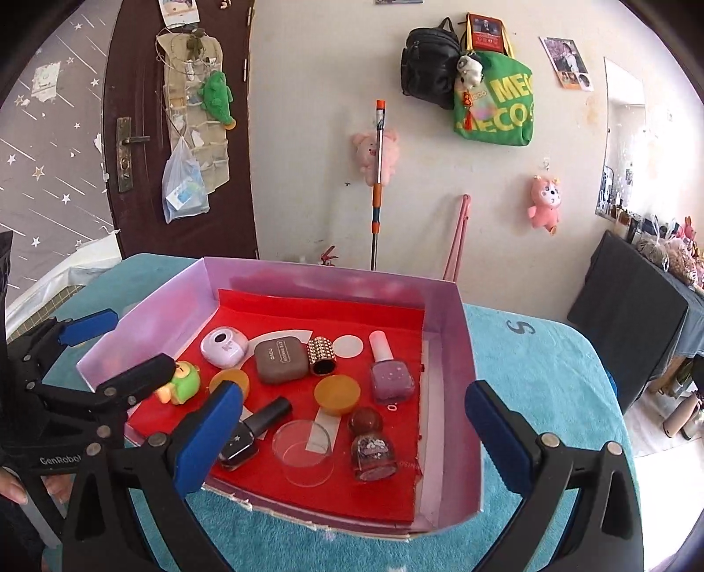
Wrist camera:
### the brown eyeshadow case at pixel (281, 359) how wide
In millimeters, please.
48 millimeters.

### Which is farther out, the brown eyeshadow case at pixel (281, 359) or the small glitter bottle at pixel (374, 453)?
The brown eyeshadow case.

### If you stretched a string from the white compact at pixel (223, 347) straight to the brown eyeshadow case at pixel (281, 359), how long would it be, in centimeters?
6.1 centimeters.

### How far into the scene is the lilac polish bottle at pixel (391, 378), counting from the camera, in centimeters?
21.6 centimeters.

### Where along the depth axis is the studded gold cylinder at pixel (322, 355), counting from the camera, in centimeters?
23.5 centimeters.

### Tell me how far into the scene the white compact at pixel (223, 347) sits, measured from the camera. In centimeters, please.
23.8 centimeters.

